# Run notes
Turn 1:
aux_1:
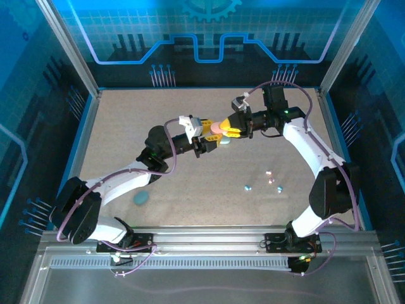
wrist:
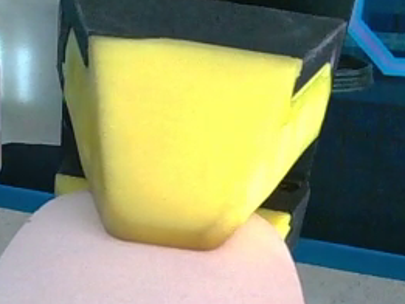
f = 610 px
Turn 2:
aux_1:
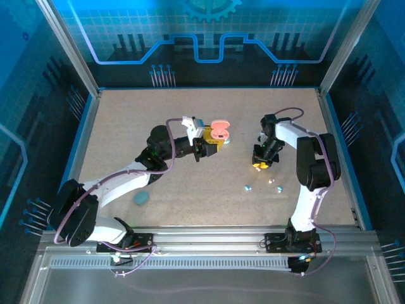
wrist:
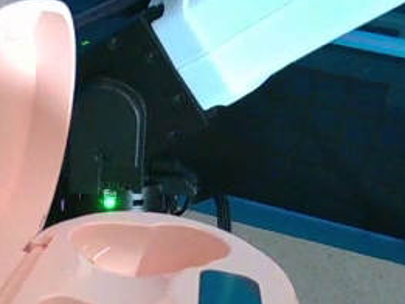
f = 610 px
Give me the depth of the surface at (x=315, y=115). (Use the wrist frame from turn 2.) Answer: 67.9 centimeters
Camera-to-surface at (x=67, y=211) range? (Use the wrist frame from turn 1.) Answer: 8.5 centimeters
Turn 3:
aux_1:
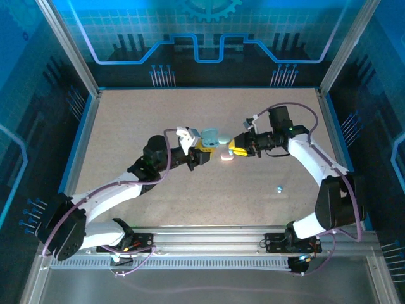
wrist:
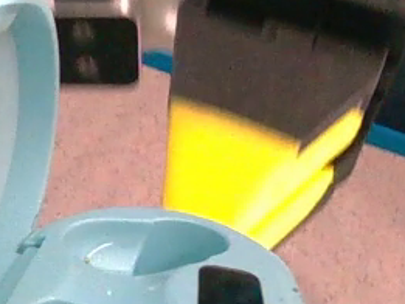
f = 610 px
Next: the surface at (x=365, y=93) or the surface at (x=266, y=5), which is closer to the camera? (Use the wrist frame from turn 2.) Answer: The surface at (x=266, y=5)
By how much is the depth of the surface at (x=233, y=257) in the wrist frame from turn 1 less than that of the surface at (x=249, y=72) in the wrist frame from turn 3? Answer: 8.1 centimeters
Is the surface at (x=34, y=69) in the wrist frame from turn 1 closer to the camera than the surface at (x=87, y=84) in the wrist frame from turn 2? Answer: Yep
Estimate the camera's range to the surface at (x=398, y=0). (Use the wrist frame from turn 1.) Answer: 61.4 centimeters
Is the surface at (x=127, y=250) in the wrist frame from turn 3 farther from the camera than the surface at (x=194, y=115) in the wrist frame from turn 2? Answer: Nope
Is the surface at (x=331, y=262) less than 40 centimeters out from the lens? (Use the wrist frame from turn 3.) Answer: Nope
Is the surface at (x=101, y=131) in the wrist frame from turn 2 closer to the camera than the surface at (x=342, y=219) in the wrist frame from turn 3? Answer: Yep
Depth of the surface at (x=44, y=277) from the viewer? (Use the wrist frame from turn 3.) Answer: 7.4 centimeters
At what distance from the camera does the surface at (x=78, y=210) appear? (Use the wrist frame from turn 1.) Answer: 8.6 centimeters
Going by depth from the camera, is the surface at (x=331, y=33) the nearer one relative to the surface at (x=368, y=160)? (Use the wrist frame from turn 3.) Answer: Yep
